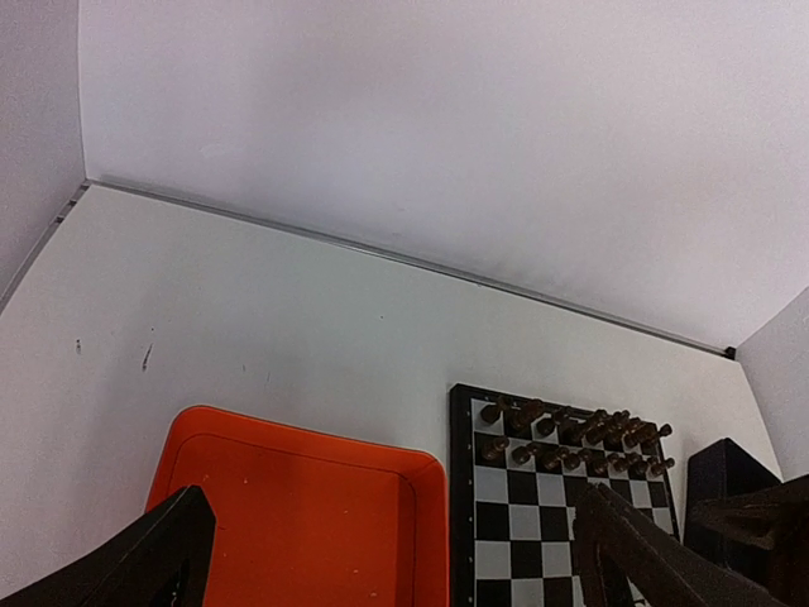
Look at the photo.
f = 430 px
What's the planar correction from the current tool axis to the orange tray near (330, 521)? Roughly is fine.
left by 4 cm, then down by 18 cm
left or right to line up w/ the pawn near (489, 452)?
right
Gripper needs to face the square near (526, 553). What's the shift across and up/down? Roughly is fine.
right by 11 cm, then down by 23 cm
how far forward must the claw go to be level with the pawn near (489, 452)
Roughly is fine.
roughly 19 cm
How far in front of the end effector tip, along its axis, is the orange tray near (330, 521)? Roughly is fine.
roughly 12 cm
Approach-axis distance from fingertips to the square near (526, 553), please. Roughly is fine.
roughly 12 cm
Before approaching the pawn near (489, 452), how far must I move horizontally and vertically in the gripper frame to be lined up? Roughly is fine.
right by 8 cm, then down by 18 cm
